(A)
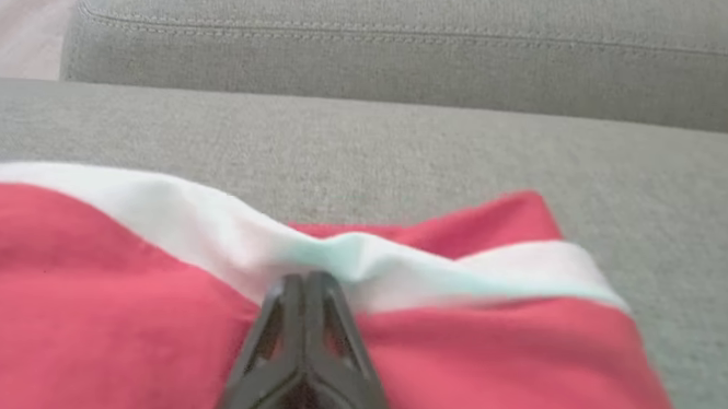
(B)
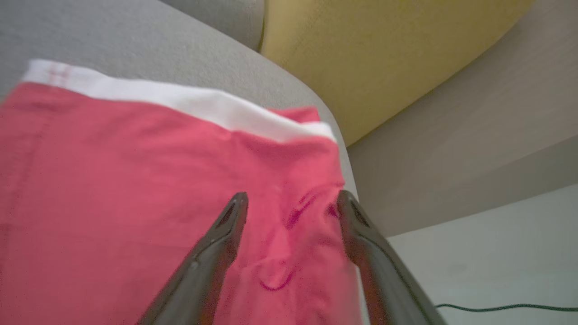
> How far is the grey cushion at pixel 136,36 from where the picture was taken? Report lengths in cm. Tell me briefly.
The z-distance from the camera to the grey cushion at pixel 136,36 is 18.7 cm.
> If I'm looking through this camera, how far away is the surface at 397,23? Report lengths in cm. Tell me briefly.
The z-distance from the camera to the surface at 397,23 is 31.5 cm.
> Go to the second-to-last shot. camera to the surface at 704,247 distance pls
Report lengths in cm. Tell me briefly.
The surface at 704,247 sits 16.0 cm from the camera.
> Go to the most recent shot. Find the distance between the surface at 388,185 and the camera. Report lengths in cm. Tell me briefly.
The surface at 388,185 has a depth from the camera of 49.6 cm.
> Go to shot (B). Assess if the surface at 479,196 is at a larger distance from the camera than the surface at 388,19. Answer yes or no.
yes
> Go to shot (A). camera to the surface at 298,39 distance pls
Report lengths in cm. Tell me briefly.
The surface at 298,39 appears at a camera distance of 36.1 cm.
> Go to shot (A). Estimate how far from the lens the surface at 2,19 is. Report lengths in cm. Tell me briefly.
The surface at 2,19 lies at roughly 108.4 cm from the camera.
